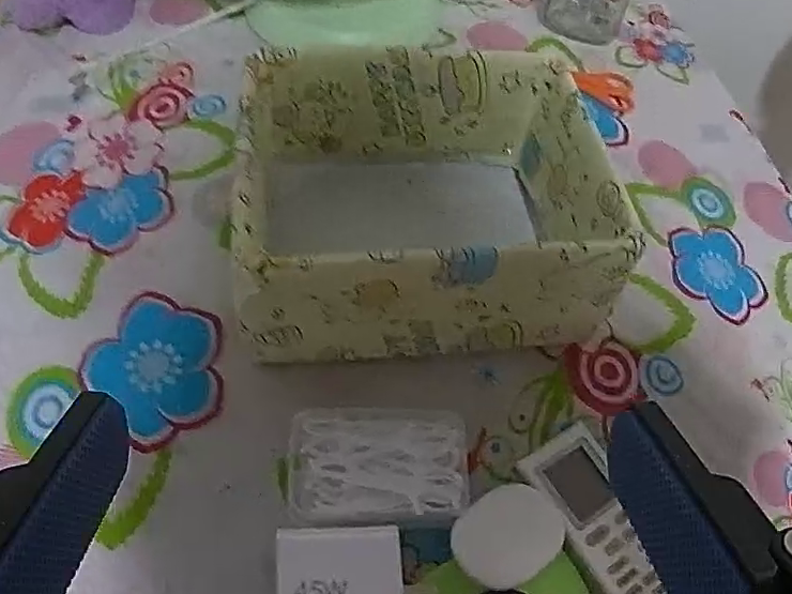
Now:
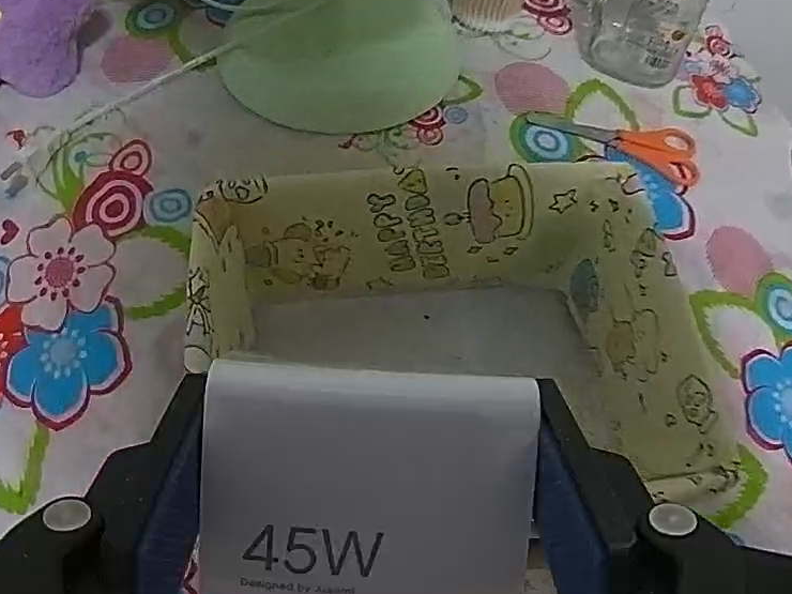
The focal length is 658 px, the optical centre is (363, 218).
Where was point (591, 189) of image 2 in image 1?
[531, 74]
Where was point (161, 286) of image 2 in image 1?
[200, 159]
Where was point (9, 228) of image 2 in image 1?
[73, 120]
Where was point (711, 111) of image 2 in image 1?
[647, 64]
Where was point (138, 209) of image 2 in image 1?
[182, 108]
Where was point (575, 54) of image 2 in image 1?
[533, 19]
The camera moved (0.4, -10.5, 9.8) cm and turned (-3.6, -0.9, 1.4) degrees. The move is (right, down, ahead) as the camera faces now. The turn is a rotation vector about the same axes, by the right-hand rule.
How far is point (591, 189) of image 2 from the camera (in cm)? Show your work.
Same point in image 1: (531, 74)
Lens distortion: too large to triangulate
Estimated depth ≈ 29.3 cm
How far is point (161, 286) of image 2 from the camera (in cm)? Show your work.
Same point in image 1: (200, 159)
Lens distortion: too large to triangulate
Estimated depth ≈ 35.2 cm
